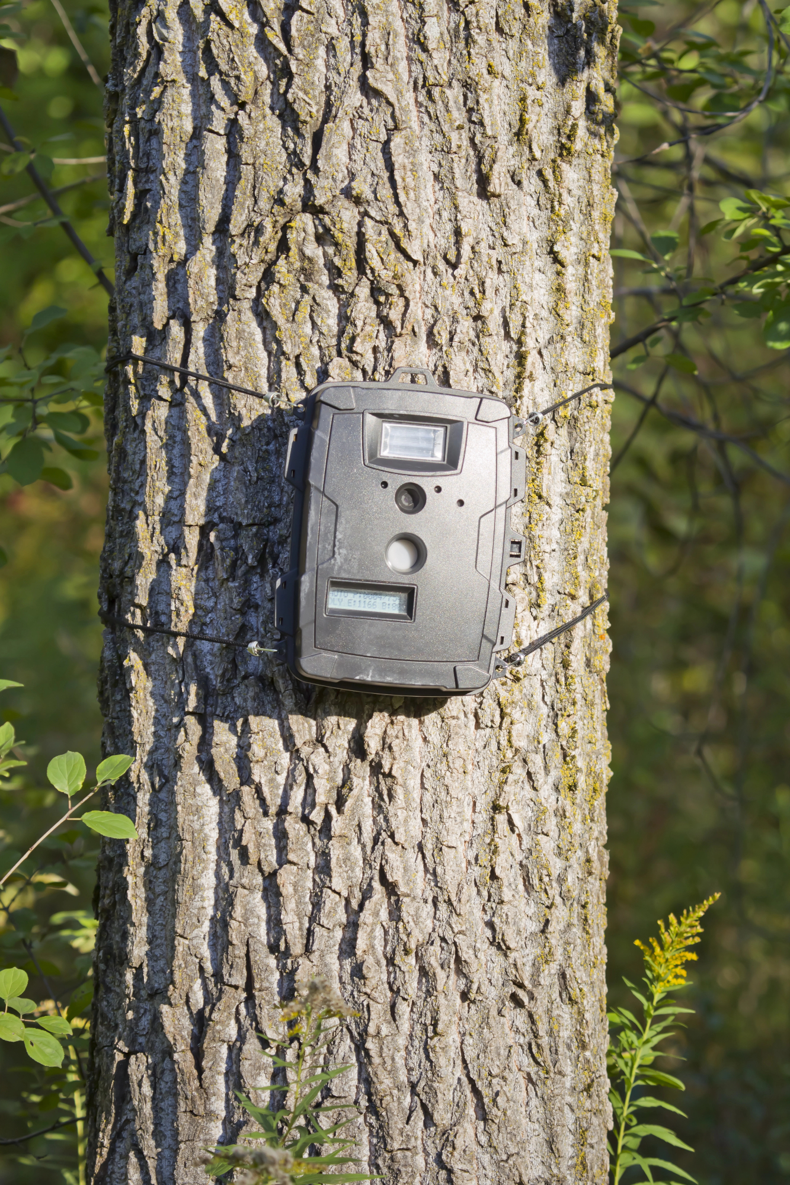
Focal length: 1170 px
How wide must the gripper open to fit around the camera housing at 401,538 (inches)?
6.2 in wide.
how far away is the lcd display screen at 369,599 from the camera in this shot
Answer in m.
Roughly 0.789 m from the viewpoint.
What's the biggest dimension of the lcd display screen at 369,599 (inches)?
Somewhere around 2.2 in.
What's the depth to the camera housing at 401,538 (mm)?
The camera is 787 mm from the camera housing at 401,538.
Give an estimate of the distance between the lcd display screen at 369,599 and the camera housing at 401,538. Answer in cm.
Approximately 4.7 cm.
